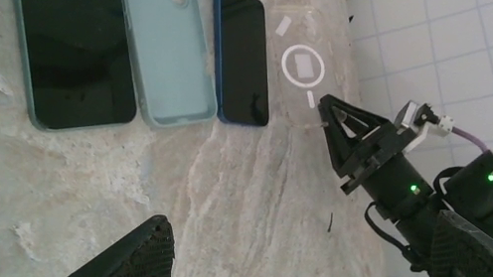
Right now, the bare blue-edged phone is 32.5 centimetres from the gripper tips.
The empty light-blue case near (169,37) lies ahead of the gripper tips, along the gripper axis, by 25.8 centimetres.
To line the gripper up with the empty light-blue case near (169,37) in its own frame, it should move 11.5 centimetres to the left and 3.5 centimetres down.
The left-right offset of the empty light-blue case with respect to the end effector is 11.5 centimetres to the left.
